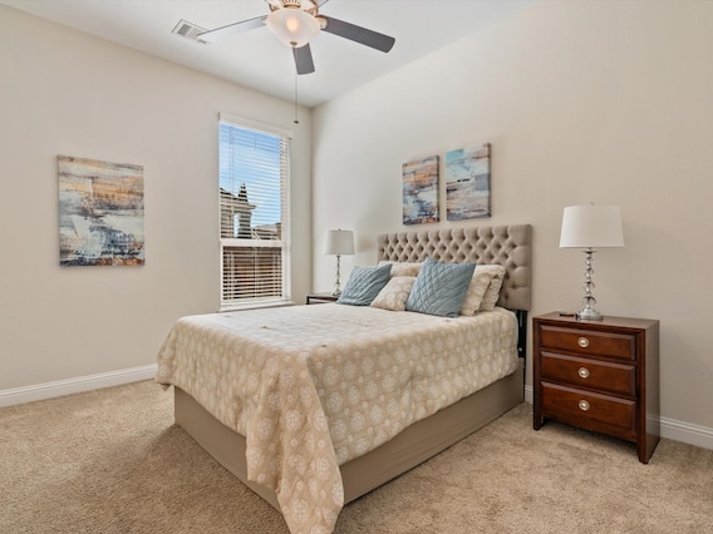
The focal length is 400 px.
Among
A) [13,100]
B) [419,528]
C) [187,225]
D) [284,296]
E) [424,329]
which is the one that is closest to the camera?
[419,528]

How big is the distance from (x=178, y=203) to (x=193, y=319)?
1.92 metres

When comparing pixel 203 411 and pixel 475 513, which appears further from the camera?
pixel 203 411

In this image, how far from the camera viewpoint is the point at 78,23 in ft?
11.2

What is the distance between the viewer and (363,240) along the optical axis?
4594 millimetres

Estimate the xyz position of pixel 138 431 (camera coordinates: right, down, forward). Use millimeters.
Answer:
(-1448, 1101, 2683)

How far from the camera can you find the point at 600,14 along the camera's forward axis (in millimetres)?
2712

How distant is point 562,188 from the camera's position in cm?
292

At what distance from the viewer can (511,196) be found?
323 centimetres

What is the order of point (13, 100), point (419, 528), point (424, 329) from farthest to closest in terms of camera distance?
point (13, 100)
point (424, 329)
point (419, 528)

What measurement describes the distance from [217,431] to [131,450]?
64cm

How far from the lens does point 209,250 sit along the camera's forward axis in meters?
4.35

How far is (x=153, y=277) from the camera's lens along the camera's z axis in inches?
156

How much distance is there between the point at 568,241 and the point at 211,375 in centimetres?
228

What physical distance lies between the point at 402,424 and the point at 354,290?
1.69m

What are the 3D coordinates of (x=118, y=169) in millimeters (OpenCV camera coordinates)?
(-2190, -896, 3722)

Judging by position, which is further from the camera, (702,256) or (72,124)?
(72,124)

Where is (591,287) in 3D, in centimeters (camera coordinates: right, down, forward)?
(168, 15, 276)

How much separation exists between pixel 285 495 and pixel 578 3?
3.62 metres

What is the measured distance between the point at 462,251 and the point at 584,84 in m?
1.54

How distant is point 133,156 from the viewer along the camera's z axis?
3827 mm

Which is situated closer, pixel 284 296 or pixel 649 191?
pixel 649 191

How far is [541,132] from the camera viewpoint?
3037mm
